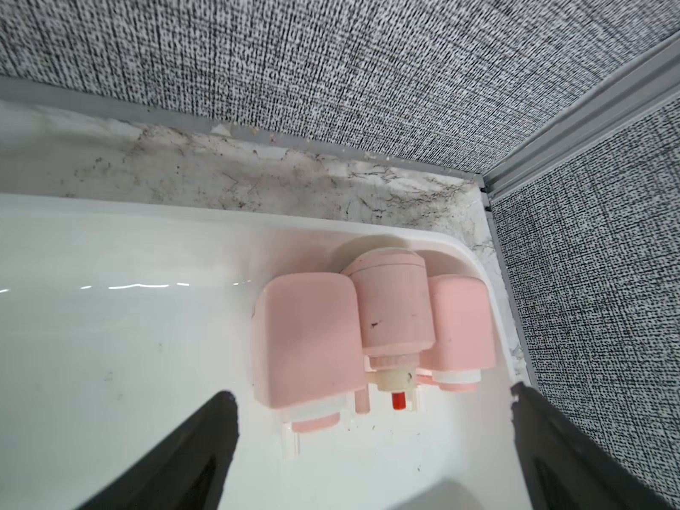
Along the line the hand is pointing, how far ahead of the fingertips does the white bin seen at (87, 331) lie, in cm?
Approximately 7.0 cm

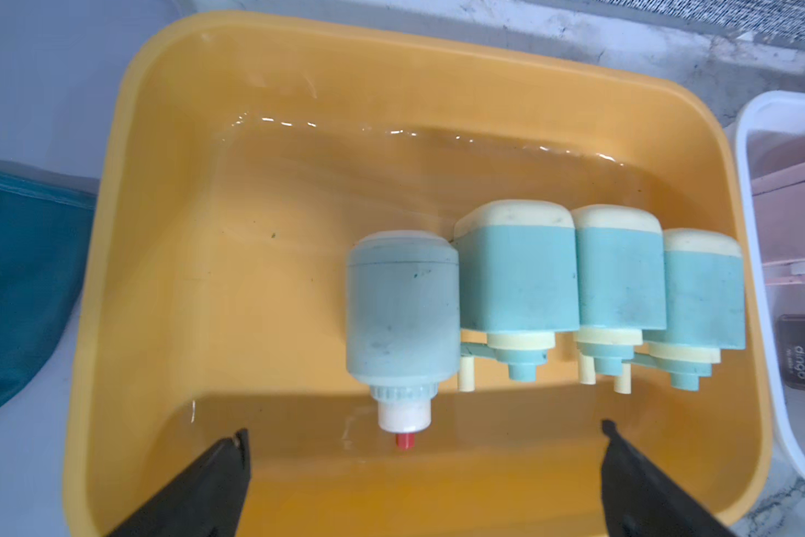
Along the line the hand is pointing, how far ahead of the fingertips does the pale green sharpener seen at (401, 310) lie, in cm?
Approximately 6.4 cm

